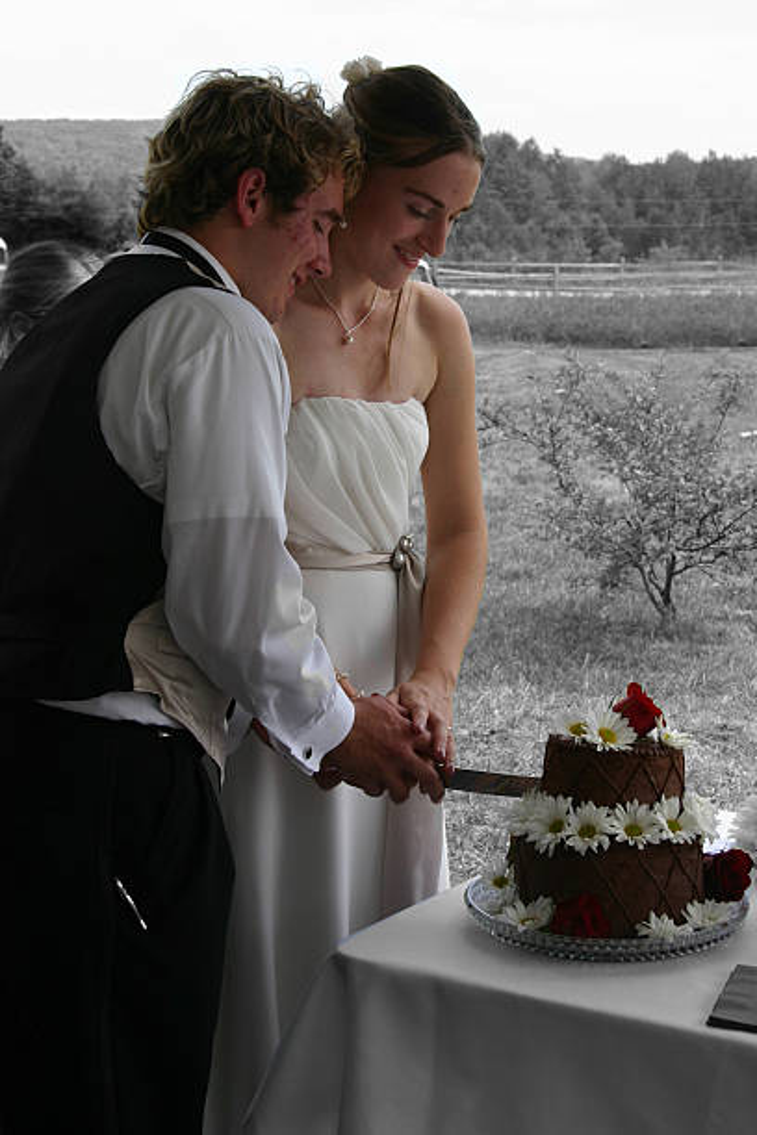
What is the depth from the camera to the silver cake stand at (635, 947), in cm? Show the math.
Edge pixels: (463, 897), (742, 924)
True size parallel to the image plane ≈ 31.7 cm
Apparent size = √((742 - 463)² + (924 - 897)²) = 280 px
Focal length ≈ 2840 px
Depth = focal length × true size / apparent size = 2840 × 31.7 / 280 = 321.5 cm
